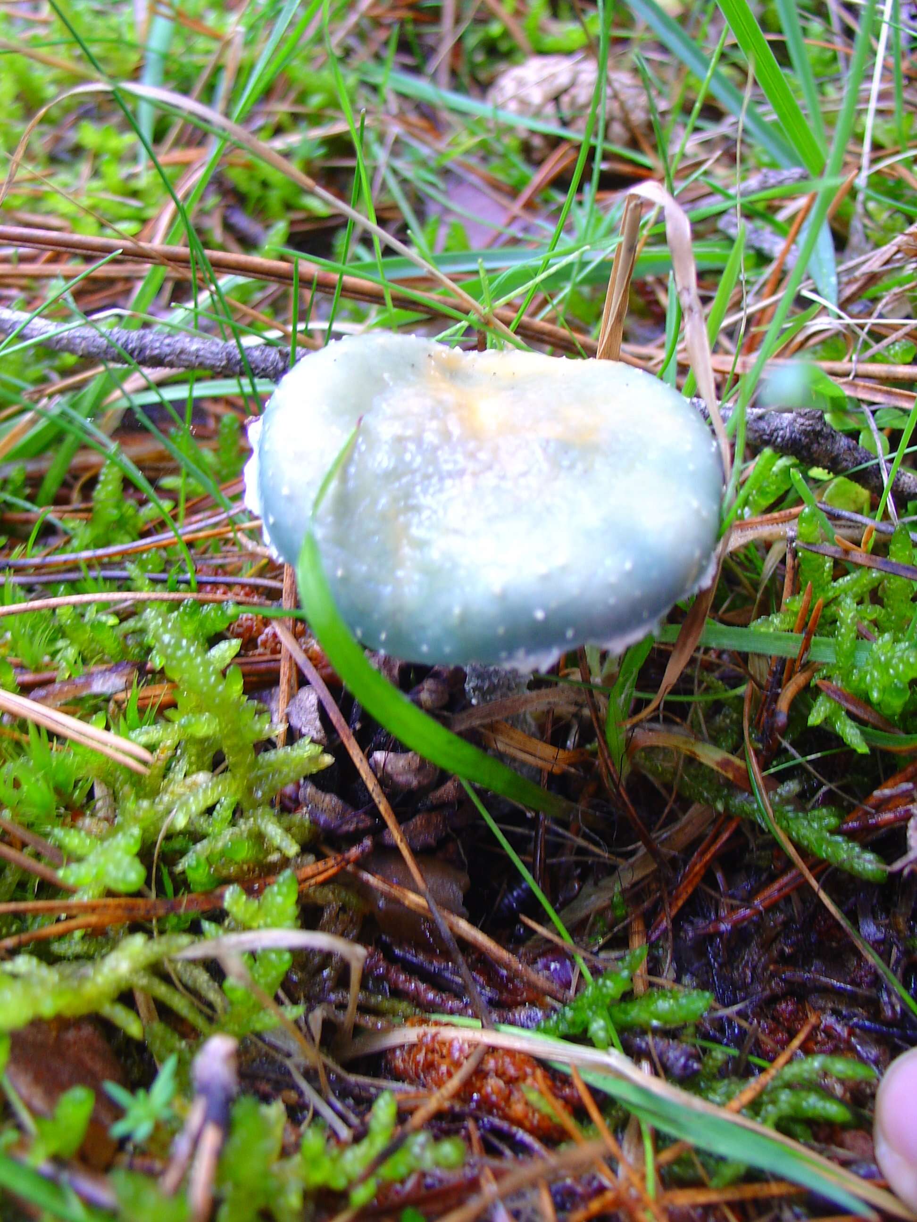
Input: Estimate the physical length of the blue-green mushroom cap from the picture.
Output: 0.048 meters.
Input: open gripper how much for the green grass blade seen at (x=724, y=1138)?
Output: 0.003 meters.
